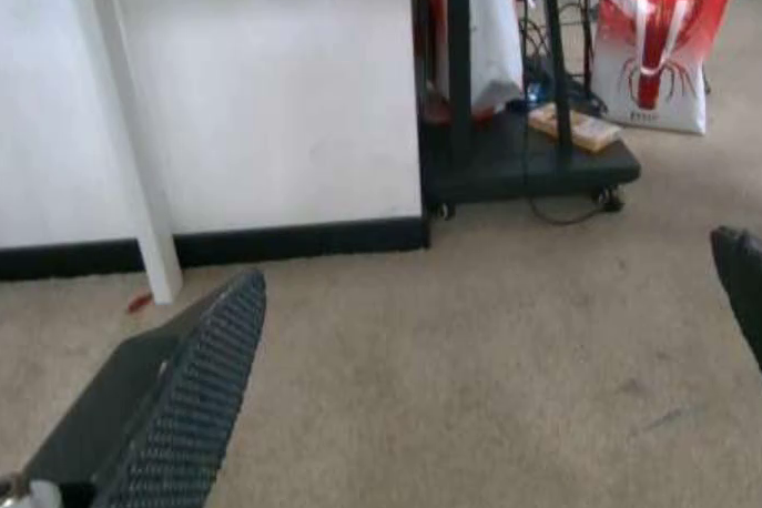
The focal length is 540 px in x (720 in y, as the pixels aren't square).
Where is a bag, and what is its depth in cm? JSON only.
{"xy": [662, 4], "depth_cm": 126.6}
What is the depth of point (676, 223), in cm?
102.1
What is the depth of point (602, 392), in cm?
69.9
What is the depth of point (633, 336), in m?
0.781
